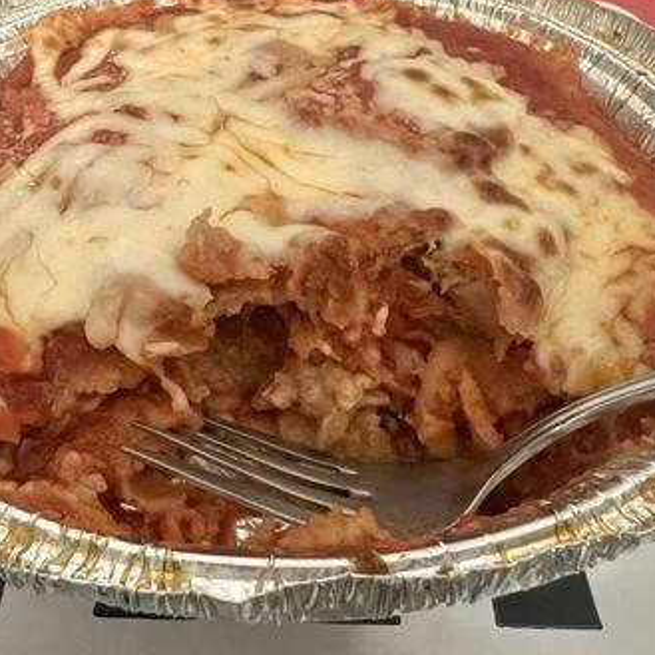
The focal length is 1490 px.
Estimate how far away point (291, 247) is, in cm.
24.8
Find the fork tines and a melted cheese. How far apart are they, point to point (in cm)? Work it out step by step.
Fork tines: at (255, 470), depth ≈ 24.7 cm
Melted cheese: at (257, 150), depth ≈ 26.5 cm
Offset in the image plane ≈ 5.4 cm
Depth offset = 26.5 − 24.7 = 1.8 cm
Total distance = √(offset in the image plane² + depth offset²) = √(5.4² + 1.8²) = 5.7 cm
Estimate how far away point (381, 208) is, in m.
0.255
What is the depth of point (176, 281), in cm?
24.3
